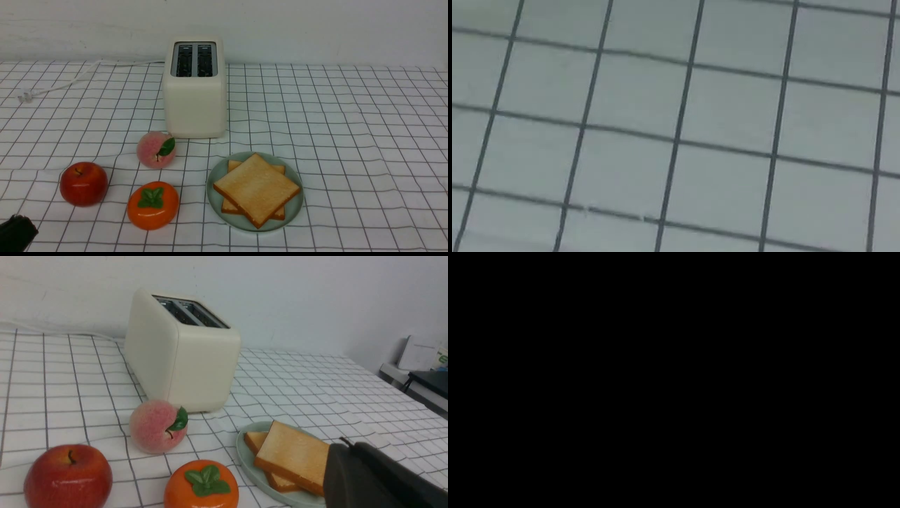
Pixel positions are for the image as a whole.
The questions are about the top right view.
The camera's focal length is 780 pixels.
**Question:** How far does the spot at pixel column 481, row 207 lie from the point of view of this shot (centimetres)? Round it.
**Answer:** Depth: 38 cm.

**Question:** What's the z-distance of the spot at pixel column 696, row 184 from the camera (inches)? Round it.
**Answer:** Close to 15 in.

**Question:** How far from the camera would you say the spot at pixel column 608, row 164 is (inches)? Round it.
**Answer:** 15 in from the camera.

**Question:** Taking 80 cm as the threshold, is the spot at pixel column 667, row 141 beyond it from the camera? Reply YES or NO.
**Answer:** NO

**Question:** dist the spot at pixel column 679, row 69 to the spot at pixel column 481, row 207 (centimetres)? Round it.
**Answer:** roughly 12 cm

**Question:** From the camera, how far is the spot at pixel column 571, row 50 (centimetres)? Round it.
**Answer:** It's about 40 cm away.

